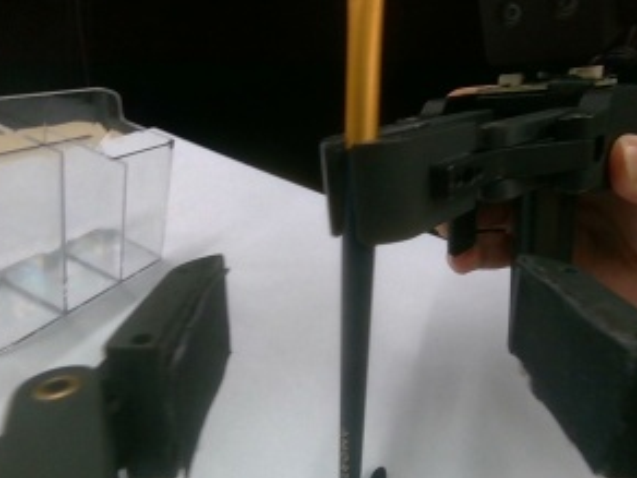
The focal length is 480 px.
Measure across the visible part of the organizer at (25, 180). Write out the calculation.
Physical size: about 12.2 cm
Edge pixels: (13, 96), (33, 331)
Apparent size = sqrt((33 - 13)^2 + (331 - 96)^2) = 236 px
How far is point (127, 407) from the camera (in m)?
0.070
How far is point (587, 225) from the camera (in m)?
0.215
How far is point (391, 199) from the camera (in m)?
0.109
